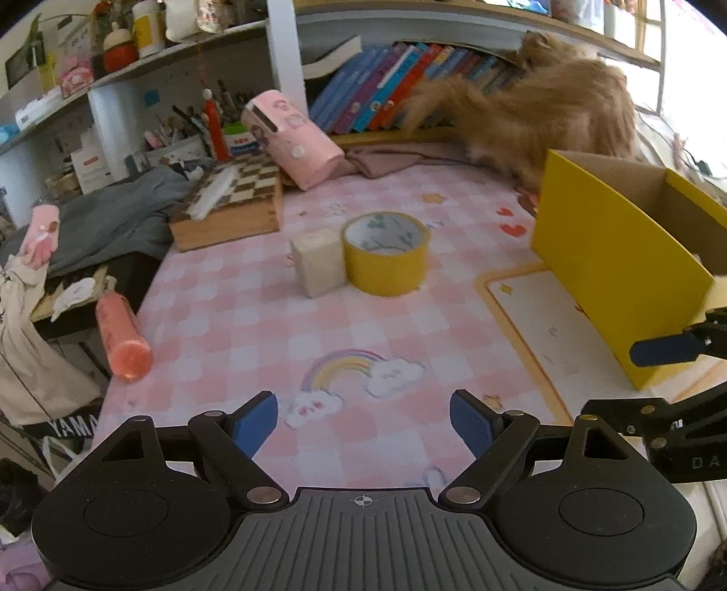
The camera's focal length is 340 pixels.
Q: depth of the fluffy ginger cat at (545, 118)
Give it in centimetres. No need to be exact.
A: 38 cm
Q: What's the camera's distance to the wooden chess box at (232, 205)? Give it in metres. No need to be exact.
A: 0.38 m
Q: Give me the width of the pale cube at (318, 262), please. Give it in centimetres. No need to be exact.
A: 4 cm
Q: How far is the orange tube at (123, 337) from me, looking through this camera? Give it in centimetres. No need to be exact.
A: 24 cm
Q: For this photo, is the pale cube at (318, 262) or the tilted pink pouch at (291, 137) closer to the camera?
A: The pale cube
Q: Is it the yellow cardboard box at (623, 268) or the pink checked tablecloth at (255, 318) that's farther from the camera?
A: The pink checked tablecloth
